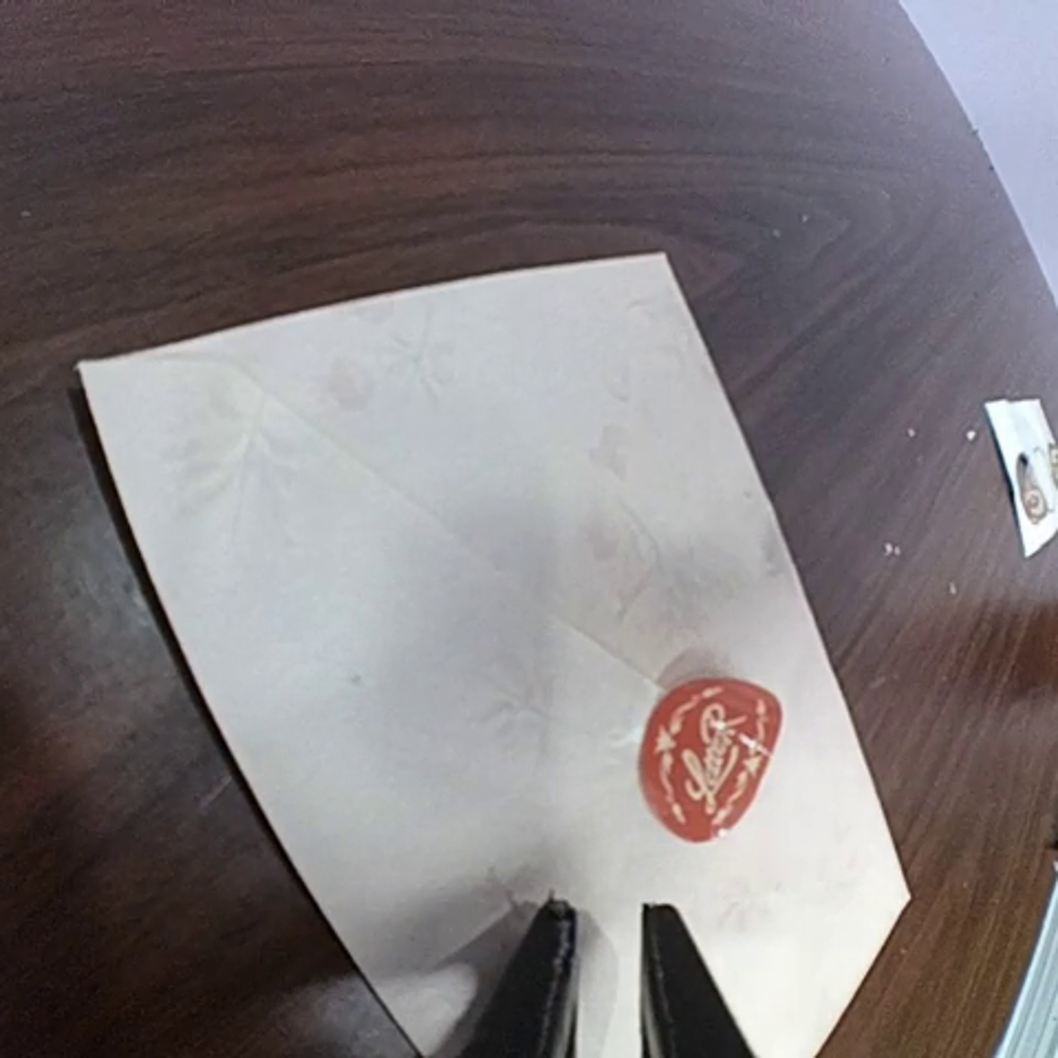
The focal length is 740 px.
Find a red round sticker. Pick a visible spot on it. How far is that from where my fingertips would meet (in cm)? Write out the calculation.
Where the fingertips would meet: at (608, 936), depth: about 9.3 cm
Red round sticker: at (710, 732), depth: about 11.9 cm
Ahead = object depth - fingertip depth = 11.9 - 9.3 = 2.6 cm
Right of the fingertips: about 1.7 cm
Down from the fingertips: about -2.3 cm
Straight-line distance = sqrt(ahead^2 + right^2 + down^2) = sqrt(2.6^2 + 1.7^2 + (-2.3)^2) = 3.9 cm
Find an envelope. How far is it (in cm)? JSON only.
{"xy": [446, 523], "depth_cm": 9.8}
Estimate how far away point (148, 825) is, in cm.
6.6
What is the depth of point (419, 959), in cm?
8.2
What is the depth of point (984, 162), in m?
0.45
